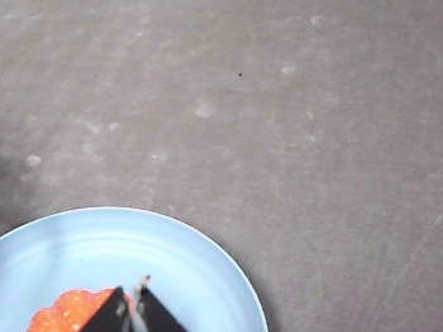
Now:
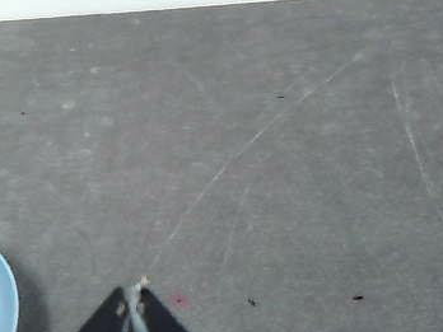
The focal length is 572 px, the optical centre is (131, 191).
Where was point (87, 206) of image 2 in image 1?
[315, 213]
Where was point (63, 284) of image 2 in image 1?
[295, 303]
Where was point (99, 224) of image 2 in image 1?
[329, 238]
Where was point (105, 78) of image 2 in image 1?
[327, 34]
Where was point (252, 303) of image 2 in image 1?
out of view
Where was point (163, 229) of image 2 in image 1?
[397, 257]
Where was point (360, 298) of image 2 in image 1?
out of view
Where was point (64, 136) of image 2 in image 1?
[286, 114]
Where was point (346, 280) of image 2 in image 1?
out of view
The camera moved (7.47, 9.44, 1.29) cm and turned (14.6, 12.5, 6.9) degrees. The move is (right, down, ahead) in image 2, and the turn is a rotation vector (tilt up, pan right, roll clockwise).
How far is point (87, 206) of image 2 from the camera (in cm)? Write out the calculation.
Match in image 1: (315, 213)
Lens distortion: small
Corrected for the turn = (315, 213) rotated by (-14.6, -12.5, -6.9) degrees = (198, 344)
Disparity in y = 344 - 206 = 138 px
Pixels from centre = 344 - 191 = 153 px
Depth = (focal length * move down - pixels from centre * move ahead) / disparity = (572 * 9.44 - 153 * 1.29) / 138 = (5399.68 - 197.37) / 138 = 5202.31 / 138 = 37.7 cm
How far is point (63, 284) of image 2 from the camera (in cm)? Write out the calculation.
Match in image 1: (295, 303)
Lens distortion: small
Corrected for the turn = (295, 303) rotated by (-14.6, -12.5, -6.9) degrees = (195, 443)
Disparity in y = 443 - 284 = 159 px
Pixels from centre = 443 - 191 = 252 px
Depth = (focal length * move down - pixels from centre * move ahead) / disparity = (572 * 9.44 - 252 * 1.29) / 159 = (5399.68 - 325.08) / 159 = 5074.6 / 159 = 31.9 cm
